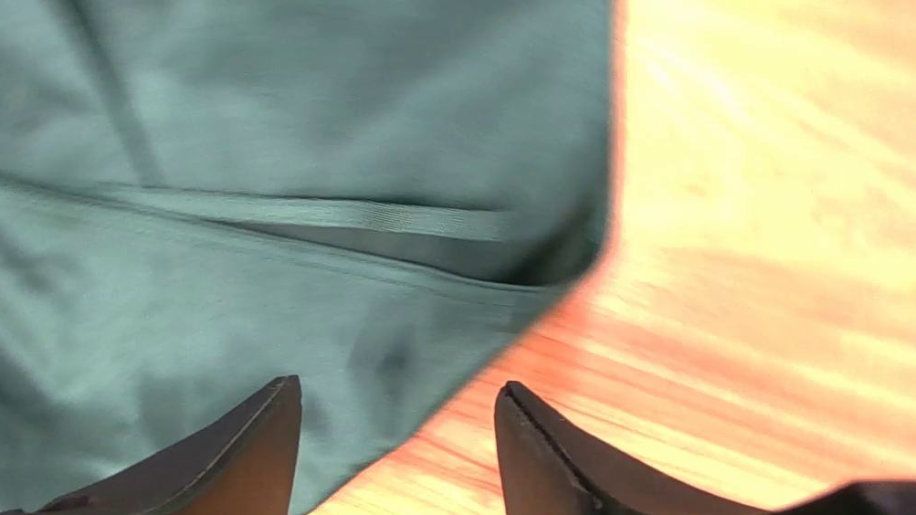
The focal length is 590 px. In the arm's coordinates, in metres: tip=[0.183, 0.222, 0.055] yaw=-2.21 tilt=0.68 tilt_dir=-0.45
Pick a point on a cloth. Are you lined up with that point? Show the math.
Cloth: pixel (174, 199)
Going straight down, the gripper lands at: (415, 354)
Gap right in the image ≈ -0.077 m
Gap up in the image ≈ 0.049 m
Image right, in the arm's axes = (cos(yaw), sin(yaw)) = (cos(-2.21), sin(-2.21)) = (-0.597, -0.803)
Image up, in the arm's axes = (-sin(yaw), cos(yaw)) = (0.803, -0.597)
Move = gap right * image right + gap up * image up = -0.077 * (-0.597, -0.803) + 0.049 * (0.803, -0.597) = (0.085, 0.033) m
New position = tip + move = (0.183, 0.222) + (0.085, 0.033) = (0.268, 0.255) m
Length of the move = sqrt(0.085^2 + 0.033^2) = 0.091 m
Lined up (within 0.02 m)? 0.091 >= 0.02, so no
